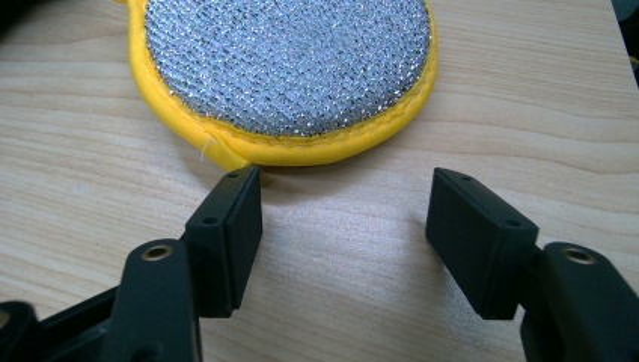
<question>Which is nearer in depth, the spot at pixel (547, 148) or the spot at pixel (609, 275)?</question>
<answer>The spot at pixel (609, 275).</answer>
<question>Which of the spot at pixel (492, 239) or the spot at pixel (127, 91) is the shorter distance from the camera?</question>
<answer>The spot at pixel (492, 239).</answer>
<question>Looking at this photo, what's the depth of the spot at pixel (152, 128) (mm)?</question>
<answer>129 millimetres.</answer>
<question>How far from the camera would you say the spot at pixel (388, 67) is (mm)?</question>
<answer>115 millimetres.</answer>
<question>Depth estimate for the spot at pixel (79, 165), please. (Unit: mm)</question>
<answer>121 millimetres.</answer>
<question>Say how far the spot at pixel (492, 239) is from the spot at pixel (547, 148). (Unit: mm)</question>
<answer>86 millimetres.</answer>
